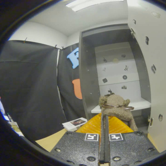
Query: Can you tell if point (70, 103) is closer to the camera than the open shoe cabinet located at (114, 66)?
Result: Nope.
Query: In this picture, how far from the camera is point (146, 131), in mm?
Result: About 215 millimeters.
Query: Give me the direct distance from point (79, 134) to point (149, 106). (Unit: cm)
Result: About 41 centimeters.
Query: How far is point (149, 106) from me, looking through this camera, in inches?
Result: About 10 inches.
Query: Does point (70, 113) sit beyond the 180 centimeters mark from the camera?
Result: Nope.
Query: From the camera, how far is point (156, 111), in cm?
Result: About 19 centimeters.
